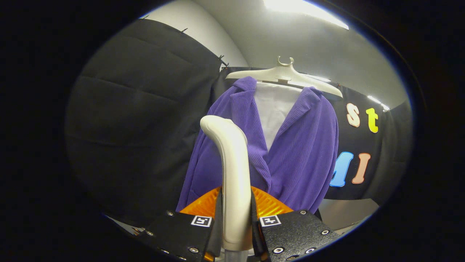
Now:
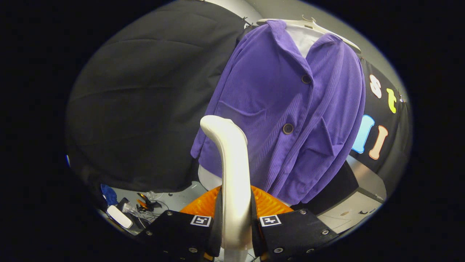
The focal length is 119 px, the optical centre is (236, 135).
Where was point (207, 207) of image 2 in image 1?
on the gripper
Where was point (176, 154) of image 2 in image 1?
[161, 206]
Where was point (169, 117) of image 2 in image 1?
[150, 174]
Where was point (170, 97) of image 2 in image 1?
[149, 156]
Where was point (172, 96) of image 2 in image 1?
[151, 155]
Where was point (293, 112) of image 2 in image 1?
hidden
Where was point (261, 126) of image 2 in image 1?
hidden
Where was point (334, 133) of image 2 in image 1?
hidden
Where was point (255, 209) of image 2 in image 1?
on the gripper
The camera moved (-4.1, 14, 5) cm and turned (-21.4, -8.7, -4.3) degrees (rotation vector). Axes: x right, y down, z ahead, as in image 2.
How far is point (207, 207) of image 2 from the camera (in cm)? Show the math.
Same point in image 1: it moves with the camera, so can't triangulate
Estimated depth ≈ 8.7 cm
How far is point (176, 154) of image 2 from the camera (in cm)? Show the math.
Same point in image 1: (161, 206)
Lens distortion: too large to triangulate
Estimated depth ≈ 84.2 cm
